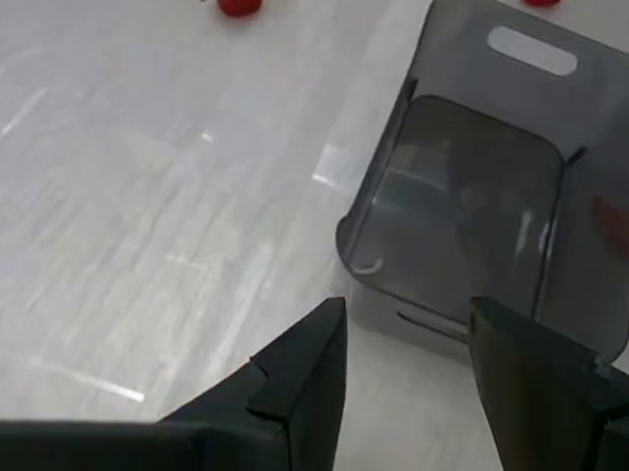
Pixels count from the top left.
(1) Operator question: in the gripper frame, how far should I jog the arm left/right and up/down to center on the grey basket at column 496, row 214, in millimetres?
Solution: right by 77; down by 37
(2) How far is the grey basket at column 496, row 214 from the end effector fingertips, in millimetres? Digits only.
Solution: 230
